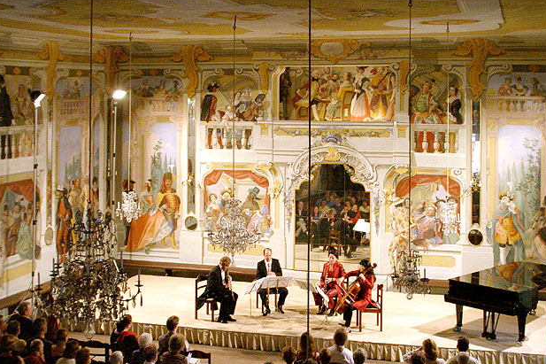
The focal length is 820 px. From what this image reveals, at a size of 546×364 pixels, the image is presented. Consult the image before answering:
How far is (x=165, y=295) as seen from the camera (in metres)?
15.3

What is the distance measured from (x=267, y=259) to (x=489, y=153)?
484cm

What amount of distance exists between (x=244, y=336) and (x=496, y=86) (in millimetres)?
6905

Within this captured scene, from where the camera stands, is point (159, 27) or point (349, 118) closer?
point (159, 27)

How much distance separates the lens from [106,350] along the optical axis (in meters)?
10.2

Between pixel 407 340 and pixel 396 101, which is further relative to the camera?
pixel 396 101

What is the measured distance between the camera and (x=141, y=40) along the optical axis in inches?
646

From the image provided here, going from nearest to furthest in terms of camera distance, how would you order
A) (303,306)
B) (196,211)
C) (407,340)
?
1. (407,340)
2. (303,306)
3. (196,211)

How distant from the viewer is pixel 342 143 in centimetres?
1649

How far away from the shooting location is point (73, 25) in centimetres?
1343

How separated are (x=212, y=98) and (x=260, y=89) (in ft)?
3.52

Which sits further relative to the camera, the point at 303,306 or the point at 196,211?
the point at 196,211

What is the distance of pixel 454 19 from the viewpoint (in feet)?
42.1

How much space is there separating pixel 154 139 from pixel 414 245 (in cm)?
591

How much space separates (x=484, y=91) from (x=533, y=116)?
1.03 meters

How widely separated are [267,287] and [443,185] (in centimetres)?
462

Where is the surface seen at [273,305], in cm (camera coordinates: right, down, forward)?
(2, 222, 1479)

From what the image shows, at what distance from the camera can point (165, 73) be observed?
17.4m

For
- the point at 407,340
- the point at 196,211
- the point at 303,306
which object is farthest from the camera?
the point at 196,211

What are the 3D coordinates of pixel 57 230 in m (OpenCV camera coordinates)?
(-4.13, 0.94, 15.88)

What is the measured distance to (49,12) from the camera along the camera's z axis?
12.0 m

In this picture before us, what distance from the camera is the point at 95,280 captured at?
29.1ft

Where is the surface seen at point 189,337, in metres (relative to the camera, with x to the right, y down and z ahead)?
(-1.35, 2.53, 13.32)
